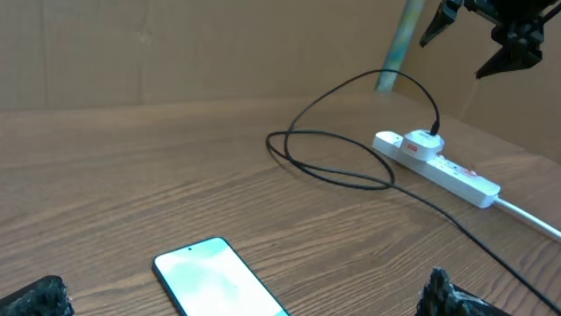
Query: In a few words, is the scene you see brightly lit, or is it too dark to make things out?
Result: Lit well enough to see clearly
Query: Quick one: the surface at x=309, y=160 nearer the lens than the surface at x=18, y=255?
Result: No.
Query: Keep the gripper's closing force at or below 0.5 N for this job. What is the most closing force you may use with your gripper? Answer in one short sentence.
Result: I may use at most 0.5 N of closing force.
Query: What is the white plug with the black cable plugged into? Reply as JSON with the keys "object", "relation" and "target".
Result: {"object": "white plug with black cable", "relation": "plugged into", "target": "white power strip"}
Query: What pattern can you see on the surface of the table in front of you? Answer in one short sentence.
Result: The table has a brown wood-grain pattern.
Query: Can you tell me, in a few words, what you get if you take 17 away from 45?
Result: It's 28
